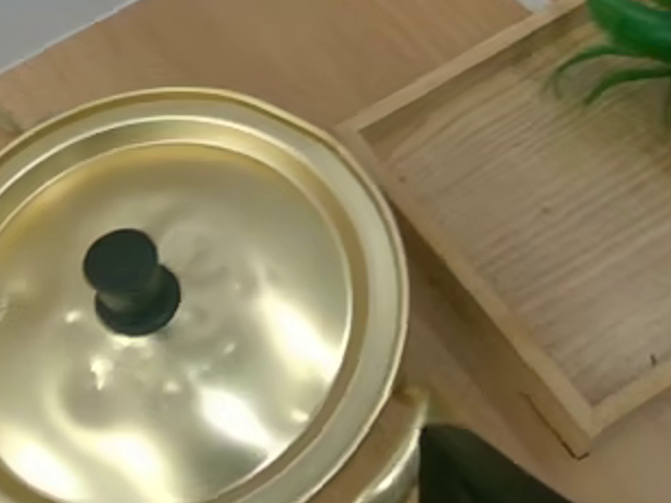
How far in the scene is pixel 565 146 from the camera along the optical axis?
36.5 cm

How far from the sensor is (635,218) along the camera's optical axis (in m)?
0.347

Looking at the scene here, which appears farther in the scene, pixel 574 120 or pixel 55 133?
pixel 574 120

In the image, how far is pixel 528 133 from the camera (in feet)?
1.213

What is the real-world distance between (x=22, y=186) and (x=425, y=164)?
16.6 cm

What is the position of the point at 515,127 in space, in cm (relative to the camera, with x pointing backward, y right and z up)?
(-37.1, 7.7, 5.3)

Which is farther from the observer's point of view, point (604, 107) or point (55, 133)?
point (604, 107)

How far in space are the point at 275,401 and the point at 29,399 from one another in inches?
3.07

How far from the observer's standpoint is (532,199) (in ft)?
1.161

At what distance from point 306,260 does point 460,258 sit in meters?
0.075

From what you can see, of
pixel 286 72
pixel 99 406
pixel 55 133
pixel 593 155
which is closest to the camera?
pixel 99 406

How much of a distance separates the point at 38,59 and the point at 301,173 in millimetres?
204

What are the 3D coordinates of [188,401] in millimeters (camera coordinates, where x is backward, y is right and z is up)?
(-253, -44, -45)

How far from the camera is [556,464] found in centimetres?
31.0

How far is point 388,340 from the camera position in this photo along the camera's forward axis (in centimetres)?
25.8

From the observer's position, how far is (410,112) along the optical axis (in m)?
0.370

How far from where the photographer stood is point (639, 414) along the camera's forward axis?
1.039ft

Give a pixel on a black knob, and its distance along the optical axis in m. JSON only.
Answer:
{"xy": [133, 279], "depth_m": 0.245}
